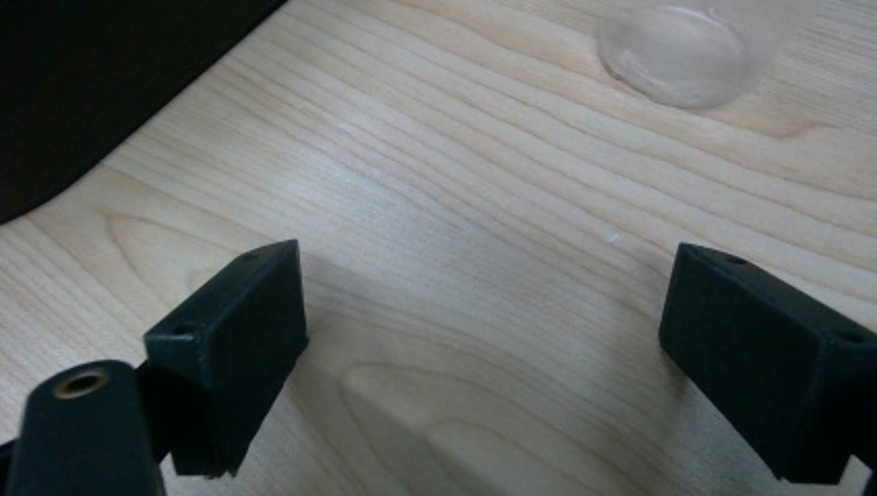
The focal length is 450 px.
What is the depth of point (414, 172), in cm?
12.1
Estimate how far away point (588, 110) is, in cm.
13.1
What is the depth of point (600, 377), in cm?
9.6
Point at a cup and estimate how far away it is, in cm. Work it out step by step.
Position in the image: (689, 48)
Edges: (600, 53), (774, 53)
Size in pixels = 774 - 600 = 174 px
True size ≈ 5.6 cm
Distance from the camera = focal length × true size / size in pixels = 450 × 5.6 / 174 = 14.5 cm
